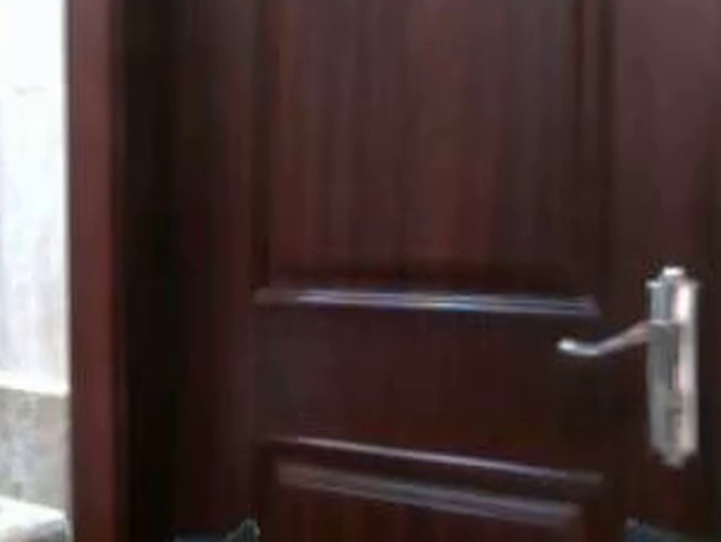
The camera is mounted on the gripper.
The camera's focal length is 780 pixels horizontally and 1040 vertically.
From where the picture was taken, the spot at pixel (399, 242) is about 89.8 cm away.
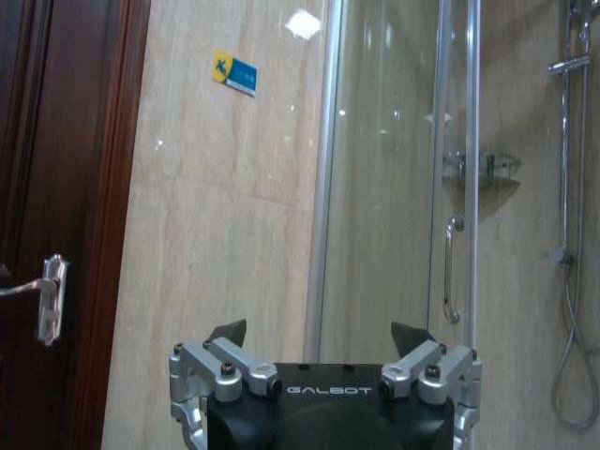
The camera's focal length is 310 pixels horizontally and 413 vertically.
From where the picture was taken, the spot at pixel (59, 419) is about 65.1 cm away.
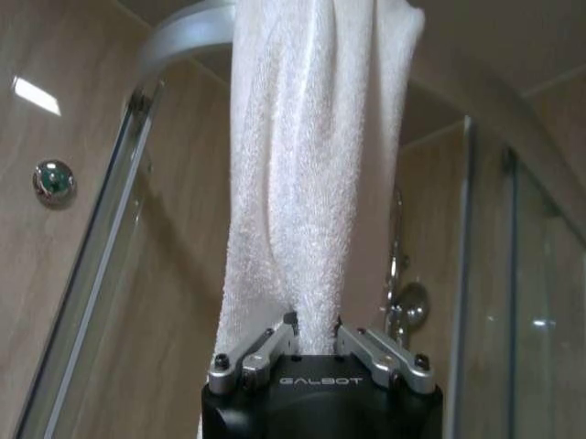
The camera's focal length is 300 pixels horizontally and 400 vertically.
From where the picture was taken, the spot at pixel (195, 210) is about 97.6 cm away.
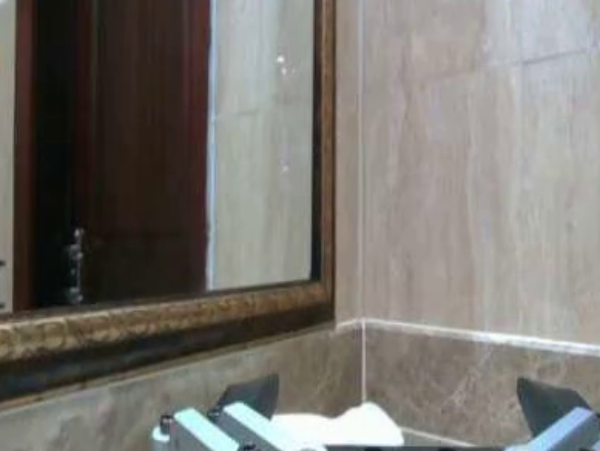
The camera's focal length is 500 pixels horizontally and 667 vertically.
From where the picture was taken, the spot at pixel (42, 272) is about 148.7 cm away.
